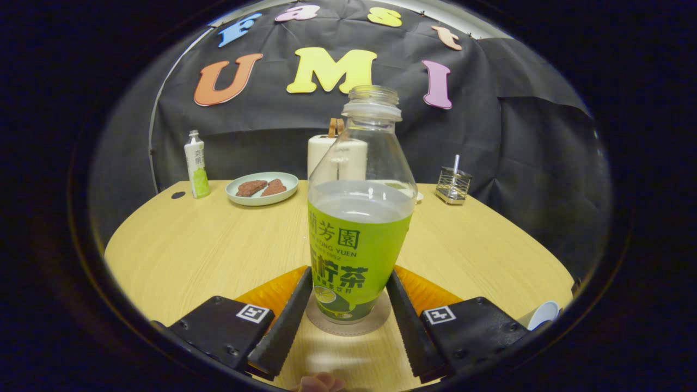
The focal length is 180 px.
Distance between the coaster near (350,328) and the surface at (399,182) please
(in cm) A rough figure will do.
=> Best guess: 16 centimeters.
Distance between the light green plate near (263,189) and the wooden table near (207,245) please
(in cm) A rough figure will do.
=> Best guess: 26 centimeters.
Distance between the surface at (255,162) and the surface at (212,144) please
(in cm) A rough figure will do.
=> Best guess: 22 centimeters.
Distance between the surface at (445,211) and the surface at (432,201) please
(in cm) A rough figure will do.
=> Best guess: 7 centimeters.
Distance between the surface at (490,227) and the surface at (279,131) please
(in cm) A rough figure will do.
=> Best guess: 72 centimeters.
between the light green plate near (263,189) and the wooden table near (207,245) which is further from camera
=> Looks like the light green plate.
